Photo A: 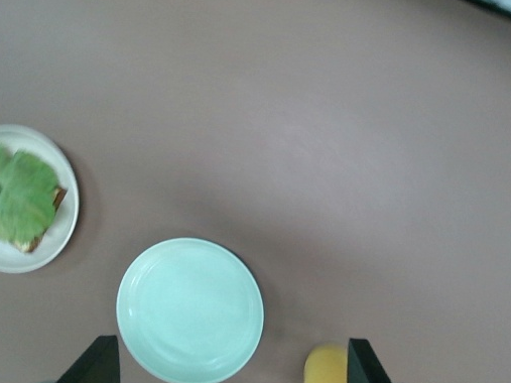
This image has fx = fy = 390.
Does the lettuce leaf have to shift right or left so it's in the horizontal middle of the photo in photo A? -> right
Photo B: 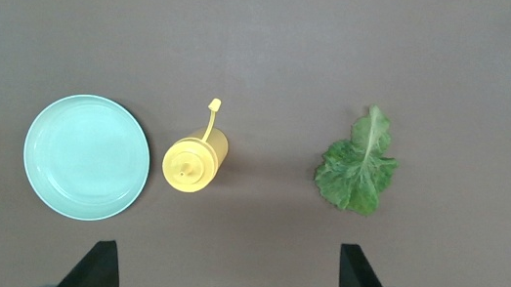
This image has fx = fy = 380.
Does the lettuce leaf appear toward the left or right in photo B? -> right
